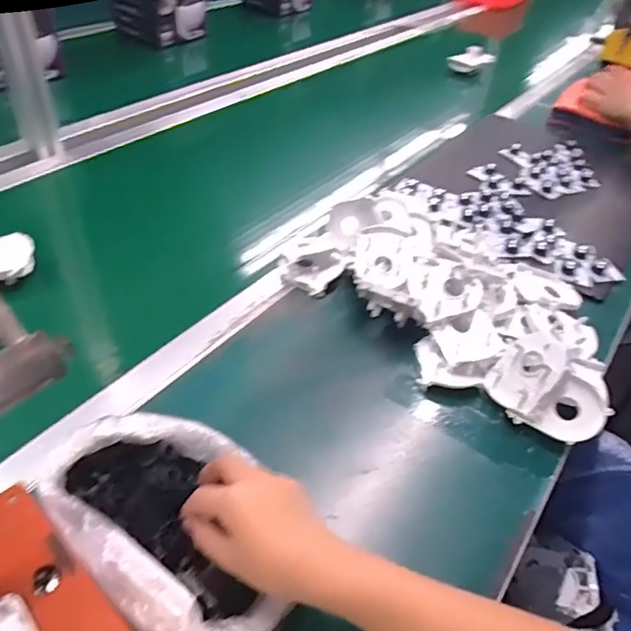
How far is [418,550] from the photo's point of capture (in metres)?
0.51

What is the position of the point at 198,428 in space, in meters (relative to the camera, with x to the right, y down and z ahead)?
(-0.098, 0.095, 0.455)

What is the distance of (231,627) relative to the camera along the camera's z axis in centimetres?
35.8

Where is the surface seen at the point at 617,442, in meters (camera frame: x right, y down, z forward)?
(0.404, 0.170, 0.725)

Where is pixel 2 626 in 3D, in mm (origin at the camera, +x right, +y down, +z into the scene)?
(-176, 175, 305)

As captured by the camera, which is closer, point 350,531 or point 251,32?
point 350,531

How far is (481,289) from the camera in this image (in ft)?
1.99

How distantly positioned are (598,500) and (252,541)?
2.033 feet

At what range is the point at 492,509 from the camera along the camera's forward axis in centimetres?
48.3

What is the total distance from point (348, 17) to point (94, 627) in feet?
6.14

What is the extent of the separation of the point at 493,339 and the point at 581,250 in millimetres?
265

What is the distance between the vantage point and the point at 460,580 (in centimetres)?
47.9

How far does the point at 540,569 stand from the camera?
77.6 cm

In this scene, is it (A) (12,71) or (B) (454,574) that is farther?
(A) (12,71)

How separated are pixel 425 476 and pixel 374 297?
19.9 cm

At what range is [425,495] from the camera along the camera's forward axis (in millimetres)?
517

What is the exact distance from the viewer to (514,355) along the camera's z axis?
55.6cm

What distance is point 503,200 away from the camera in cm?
82.4

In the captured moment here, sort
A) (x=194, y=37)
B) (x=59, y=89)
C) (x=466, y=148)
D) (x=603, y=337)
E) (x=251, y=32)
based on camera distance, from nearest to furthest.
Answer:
(x=603, y=337)
(x=466, y=148)
(x=59, y=89)
(x=194, y=37)
(x=251, y=32)

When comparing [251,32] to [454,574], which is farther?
[251,32]

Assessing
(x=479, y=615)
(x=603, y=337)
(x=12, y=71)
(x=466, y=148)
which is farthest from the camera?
(x=466, y=148)

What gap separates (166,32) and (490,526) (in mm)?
1190
